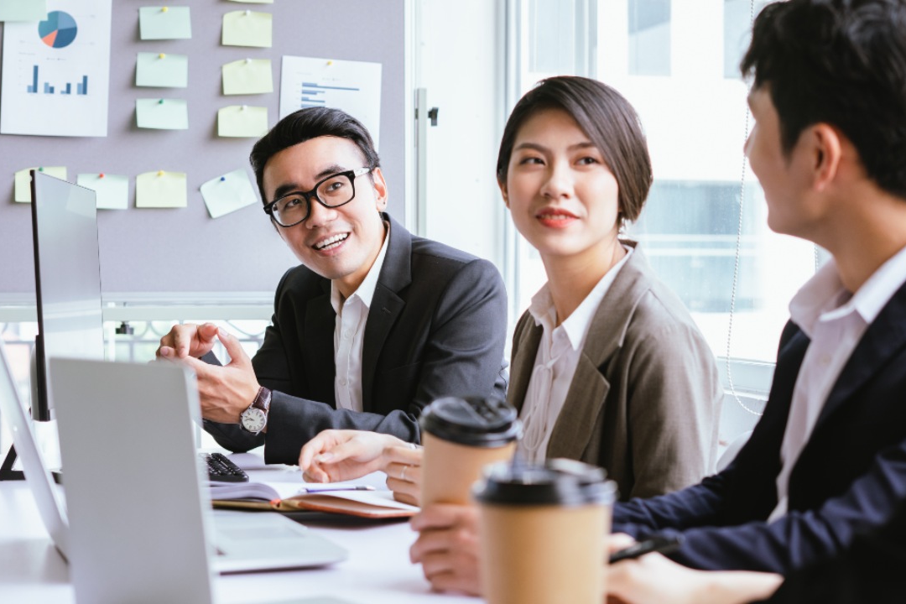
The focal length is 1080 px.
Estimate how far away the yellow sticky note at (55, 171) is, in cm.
282.6
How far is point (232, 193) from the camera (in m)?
2.96
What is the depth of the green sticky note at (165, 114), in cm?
291.6
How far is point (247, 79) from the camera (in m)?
2.96
